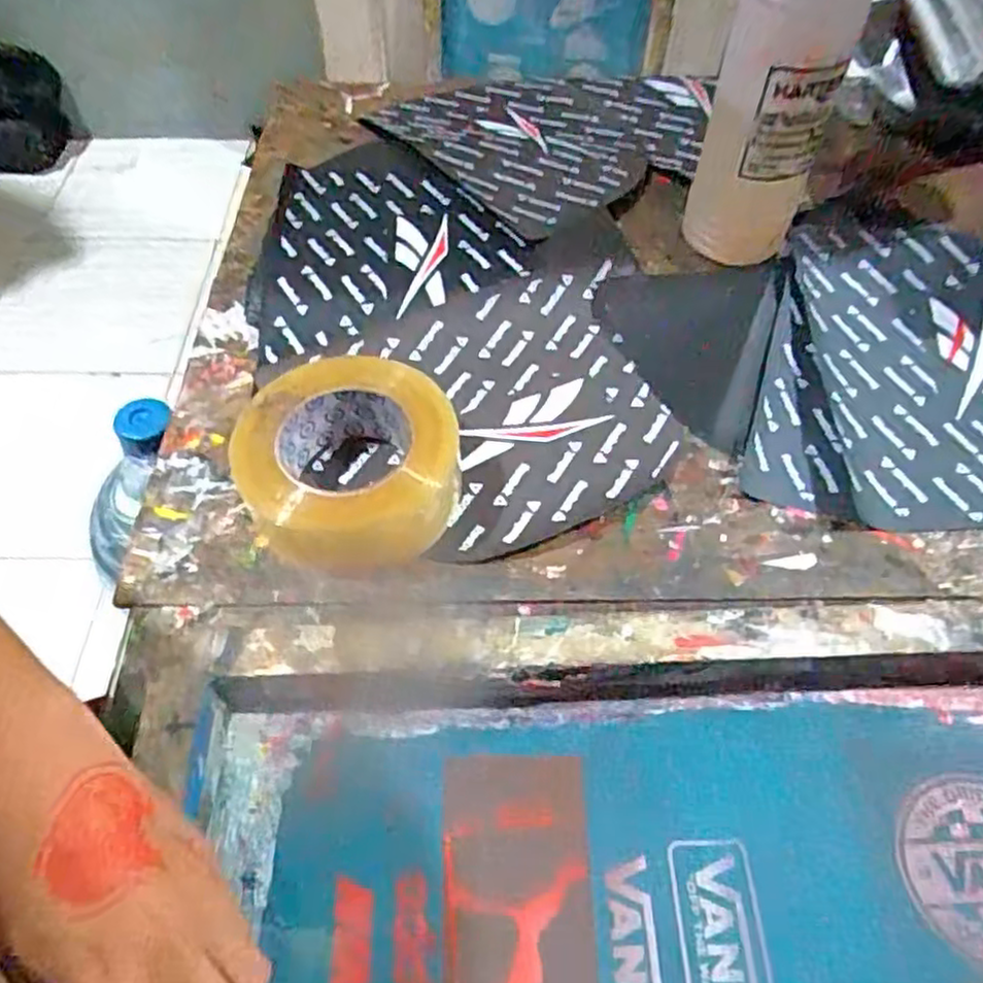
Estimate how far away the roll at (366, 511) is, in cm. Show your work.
Edges: (227, 460), (460, 460)
Actual span ≈ 14.4 cm
Span in the image = 460 − 227 = 233 px
Focal length ≈ 750 px
Depth = focal length × actual span ÷ span in the image = 750 × 14.4 ÷ 233 = 46.4 cm
